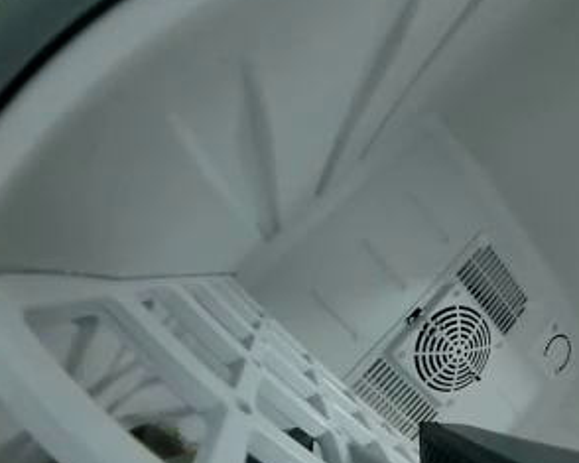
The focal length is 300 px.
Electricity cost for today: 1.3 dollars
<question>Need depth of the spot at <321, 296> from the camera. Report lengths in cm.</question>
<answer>22.5</answer>
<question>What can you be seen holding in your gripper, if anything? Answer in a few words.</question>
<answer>Nothing that can be seen</answer>
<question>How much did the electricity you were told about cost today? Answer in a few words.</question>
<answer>1.3 dollars</answer>
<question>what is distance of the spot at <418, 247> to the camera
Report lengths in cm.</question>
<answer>22.3</answer>
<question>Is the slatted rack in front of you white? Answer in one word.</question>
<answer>Yes</answer>
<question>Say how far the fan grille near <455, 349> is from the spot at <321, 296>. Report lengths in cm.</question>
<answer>12.8</answer>
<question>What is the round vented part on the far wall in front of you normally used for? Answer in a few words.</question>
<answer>Letting a fan circulate air</answer>
